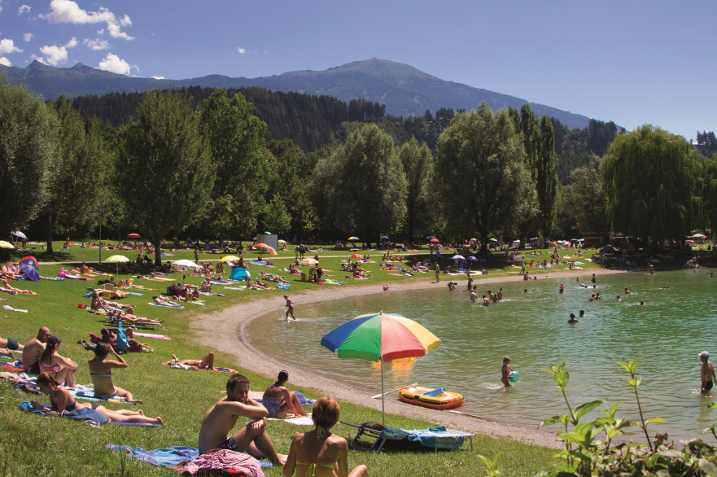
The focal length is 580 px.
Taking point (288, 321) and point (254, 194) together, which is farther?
point (254, 194)

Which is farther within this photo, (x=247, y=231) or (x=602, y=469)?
(x=247, y=231)

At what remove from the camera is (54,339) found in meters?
11.2

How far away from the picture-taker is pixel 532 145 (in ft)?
214

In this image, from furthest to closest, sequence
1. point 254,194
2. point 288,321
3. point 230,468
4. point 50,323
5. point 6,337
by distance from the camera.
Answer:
1. point 254,194
2. point 288,321
3. point 50,323
4. point 6,337
5. point 230,468

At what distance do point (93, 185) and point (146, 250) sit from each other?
6.49 meters

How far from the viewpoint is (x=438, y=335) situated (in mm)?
27422

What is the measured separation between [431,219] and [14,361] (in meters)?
63.8

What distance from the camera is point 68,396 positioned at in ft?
30.8

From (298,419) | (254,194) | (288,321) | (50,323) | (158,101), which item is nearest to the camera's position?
(298,419)

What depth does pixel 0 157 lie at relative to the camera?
37.2 metres

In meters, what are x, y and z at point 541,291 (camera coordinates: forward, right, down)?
(43.76, 13.91, 3.95)

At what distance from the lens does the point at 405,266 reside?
5243 centimetres

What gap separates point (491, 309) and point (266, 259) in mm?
20541

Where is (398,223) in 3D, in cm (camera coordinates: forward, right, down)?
(6945, 483, -186)

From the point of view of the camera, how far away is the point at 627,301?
3793 centimetres

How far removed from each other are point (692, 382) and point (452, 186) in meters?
40.7

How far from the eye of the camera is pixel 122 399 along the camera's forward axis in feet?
37.1

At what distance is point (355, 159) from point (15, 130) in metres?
34.9

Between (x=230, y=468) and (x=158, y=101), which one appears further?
(x=158, y=101)

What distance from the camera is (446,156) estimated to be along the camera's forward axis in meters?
57.9

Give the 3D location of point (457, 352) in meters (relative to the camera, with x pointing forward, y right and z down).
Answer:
(23.53, 4.00, 4.54)

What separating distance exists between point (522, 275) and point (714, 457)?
5140 centimetres
